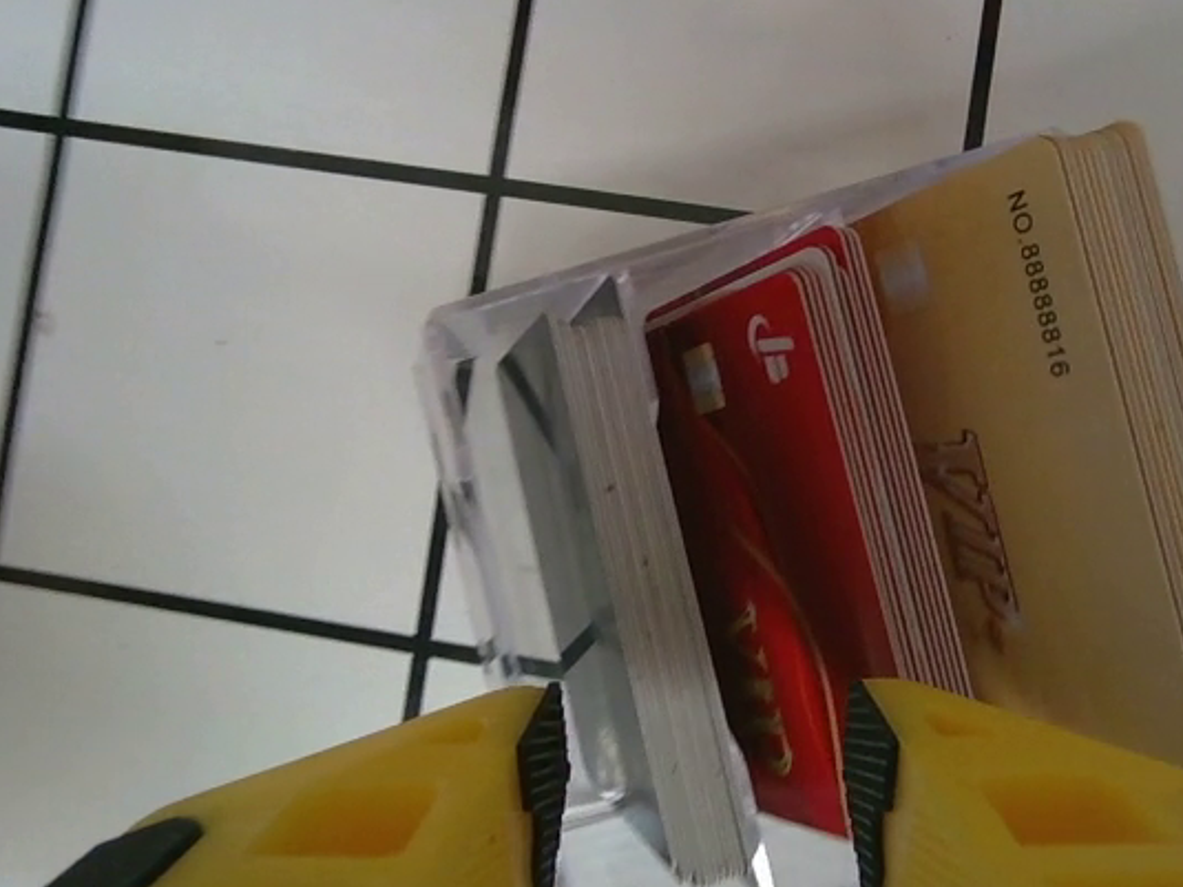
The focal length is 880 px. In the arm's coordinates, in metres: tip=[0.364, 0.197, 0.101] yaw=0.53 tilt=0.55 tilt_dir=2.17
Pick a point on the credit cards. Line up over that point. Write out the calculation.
Credit cards: pixel (763, 534)
Where the gripper would land: (712, 664)
Offset right in the image ≈ 0.008 m
Offset up in the image ≈ 0.017 m
Image right, in the arm's axes = (cos(yaw), sin(yaw)) = (cos(0.53), sin(0.53)) = (0.863, 0.506)
Image up, in the arm's axes = (-sin(yaw), cos(yaw)) = (-0.506, 0.863)
Move = offset right * image right + offset up * image up = 0.008 * (0.863, 0.506) + 0.017 * (-0.506, 0.863) = (-0.002, 0.019) m
New position = tip + move = (0.364, 0.197) + (-0.002, 0.019) = (0.362, 0.216) m
Length of the move = sqrt((-0.002)^2 + 0.019^2) = 0.019 m
Lined up already (within 0.02 m)? 0.019 < 0.02, so yes
